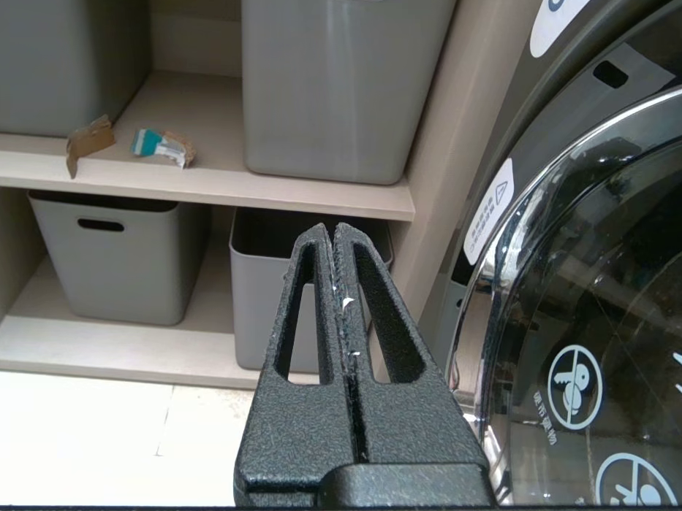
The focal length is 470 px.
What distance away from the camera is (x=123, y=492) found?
739mm

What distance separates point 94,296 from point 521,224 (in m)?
0.831

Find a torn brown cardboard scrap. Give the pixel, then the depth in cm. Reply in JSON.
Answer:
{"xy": [89, 141], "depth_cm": 68.2}

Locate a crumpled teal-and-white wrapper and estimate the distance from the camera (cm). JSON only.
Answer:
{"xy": [163, 147], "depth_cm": 70.6}

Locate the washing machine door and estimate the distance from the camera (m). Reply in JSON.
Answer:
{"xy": [627, 320], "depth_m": 0.298}

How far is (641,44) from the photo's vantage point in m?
0.311

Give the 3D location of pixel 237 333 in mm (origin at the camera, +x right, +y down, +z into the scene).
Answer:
(-198, 147, 865)

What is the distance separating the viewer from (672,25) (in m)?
0.293

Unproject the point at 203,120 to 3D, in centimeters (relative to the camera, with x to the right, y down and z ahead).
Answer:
(-24.9, -24.3, 82.1)

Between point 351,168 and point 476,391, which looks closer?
point 476,391

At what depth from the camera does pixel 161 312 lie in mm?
947

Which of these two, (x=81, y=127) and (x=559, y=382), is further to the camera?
(x=81, y=127)

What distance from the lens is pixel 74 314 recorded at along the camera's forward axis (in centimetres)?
94.6

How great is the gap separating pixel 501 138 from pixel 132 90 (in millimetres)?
674

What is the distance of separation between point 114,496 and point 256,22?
75.0 cm

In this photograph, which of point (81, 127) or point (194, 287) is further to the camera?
point (194, 287)

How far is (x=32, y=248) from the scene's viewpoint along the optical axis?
3.254 feet

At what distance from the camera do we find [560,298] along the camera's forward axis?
14.15 inches

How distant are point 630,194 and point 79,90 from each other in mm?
695

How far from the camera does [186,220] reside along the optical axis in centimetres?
88.6
